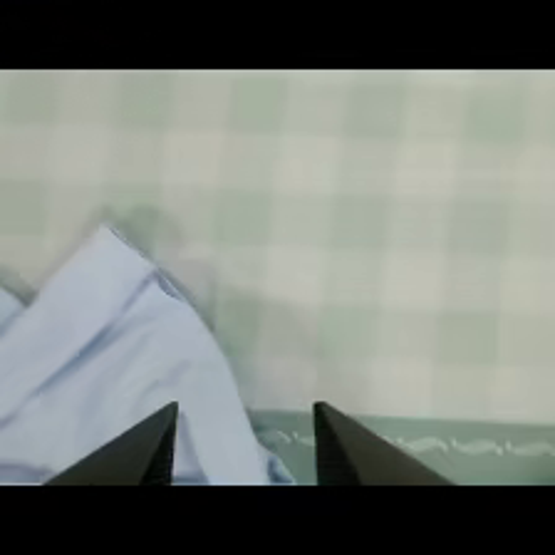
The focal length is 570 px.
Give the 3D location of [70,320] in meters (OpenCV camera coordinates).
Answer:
(-0.119, 0.009, 0.396)

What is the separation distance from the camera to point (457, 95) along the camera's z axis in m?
0.381

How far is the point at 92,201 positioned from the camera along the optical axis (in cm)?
40.6

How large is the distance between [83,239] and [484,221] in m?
0.277

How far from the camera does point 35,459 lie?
1.322 ft

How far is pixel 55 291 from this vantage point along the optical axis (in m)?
0.399

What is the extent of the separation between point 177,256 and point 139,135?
90 mm

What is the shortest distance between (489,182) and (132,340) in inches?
10.44

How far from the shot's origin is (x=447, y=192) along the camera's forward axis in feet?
1.257

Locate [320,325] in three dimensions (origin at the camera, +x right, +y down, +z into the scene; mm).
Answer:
(55, 12, 392)

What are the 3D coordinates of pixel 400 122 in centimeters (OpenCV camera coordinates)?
(10.7, -12.6, 38.4)

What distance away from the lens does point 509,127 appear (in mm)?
379

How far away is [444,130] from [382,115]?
4.2 cm

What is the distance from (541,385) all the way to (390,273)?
0.400ft

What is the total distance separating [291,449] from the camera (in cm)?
39.7

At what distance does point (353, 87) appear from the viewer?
38.7 centimetres

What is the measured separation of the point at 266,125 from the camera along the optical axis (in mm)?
392

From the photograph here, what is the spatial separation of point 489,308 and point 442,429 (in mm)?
87
